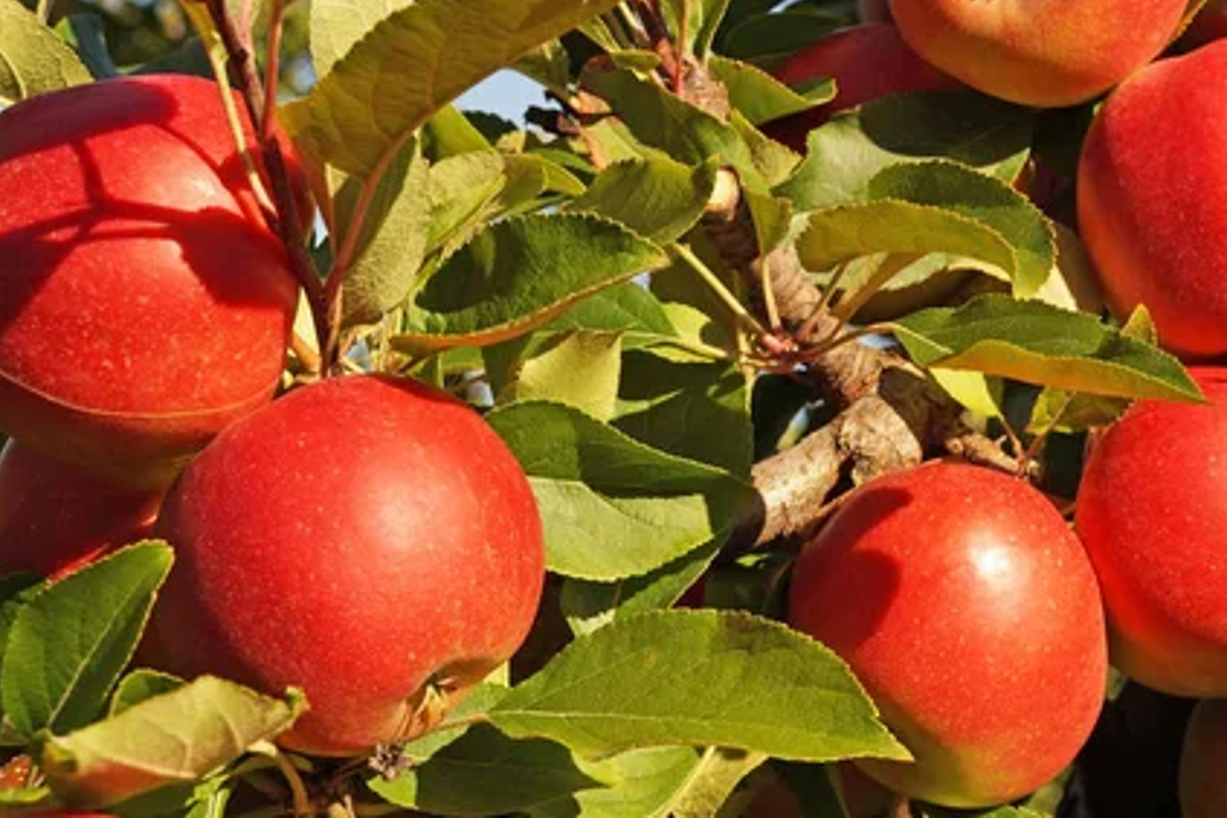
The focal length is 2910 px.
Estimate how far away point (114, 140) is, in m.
0.558
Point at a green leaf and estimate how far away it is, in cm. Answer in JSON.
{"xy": [485, 30], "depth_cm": 52.0}
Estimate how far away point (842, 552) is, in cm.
65.6
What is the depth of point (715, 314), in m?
0.687
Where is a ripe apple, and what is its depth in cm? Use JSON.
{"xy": [111, 277], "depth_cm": 54.9}
